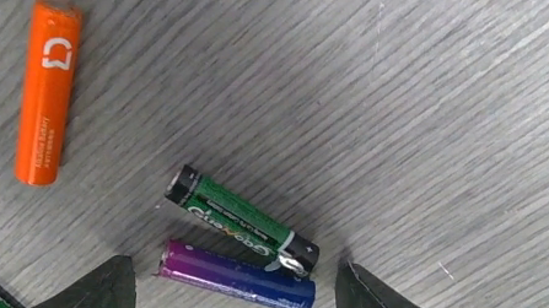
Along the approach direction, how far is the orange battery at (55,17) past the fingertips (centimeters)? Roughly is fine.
2 cm
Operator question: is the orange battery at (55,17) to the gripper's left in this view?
Yes
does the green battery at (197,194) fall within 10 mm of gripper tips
No
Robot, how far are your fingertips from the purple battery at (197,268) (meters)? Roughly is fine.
0.01 m
